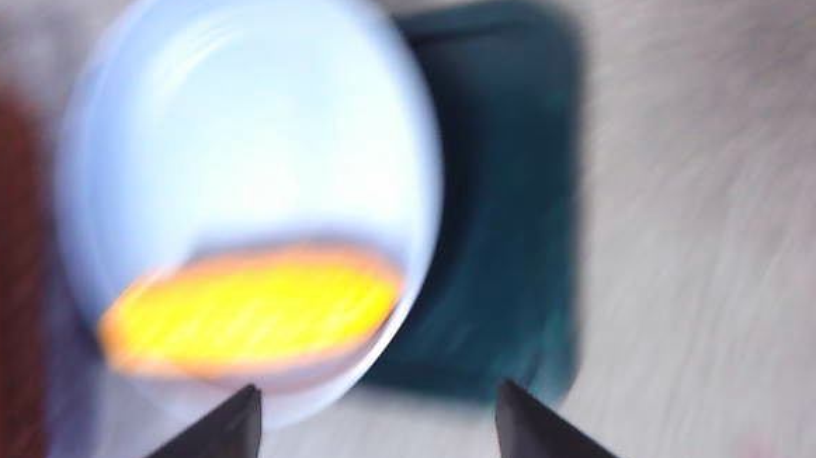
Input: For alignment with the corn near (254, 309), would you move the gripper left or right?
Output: left
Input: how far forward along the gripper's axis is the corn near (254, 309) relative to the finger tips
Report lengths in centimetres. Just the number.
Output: 11.9
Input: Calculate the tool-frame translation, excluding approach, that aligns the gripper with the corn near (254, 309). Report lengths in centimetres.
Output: left 4.9, down 3.9
